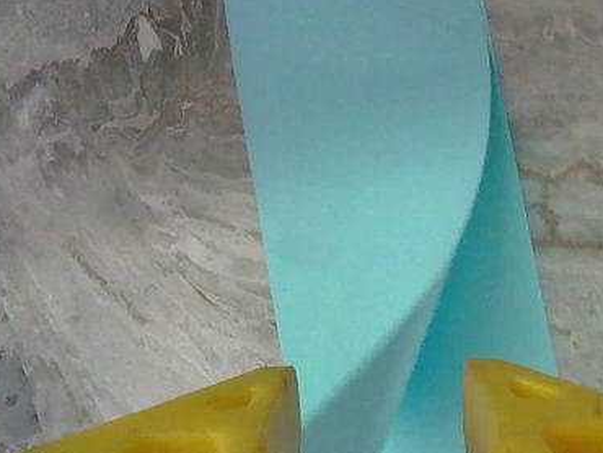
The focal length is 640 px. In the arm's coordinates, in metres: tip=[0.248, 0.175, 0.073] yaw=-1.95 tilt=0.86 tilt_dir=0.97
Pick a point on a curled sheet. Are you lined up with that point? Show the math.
Curled sheet: pixel (393, 209)
Spot straight below the gripper: (598, 267)
Error right in the picture ≈ -0.060 m
Error up in the picture ≈ -0.003 m
Picture right, in the arm's axes = (cos(yaw), sin(yaw)) = (cos(-1.95), sin(-1.95)) = (-0.370, -0.929)
Picture up, in the arm's axes = (-sin(yaw), cos(yaw)) = (0.929, -0.370)
Move = error right * picture right + error up * picture up = -0.060 * (-0.370, -0.929) + (-0.003) * (0.929, -0.370) = (0.019, 0.057) m
Target = tip + move = (0.248, 0.175) + (0.019, 0.057) = (0.267, 0.232) m
Distance to move = sqrt(0.019^2 + 0.057^2) = 0.060 m
Lined up (within 0.02 m)? 0.060 >= 0.02, so no
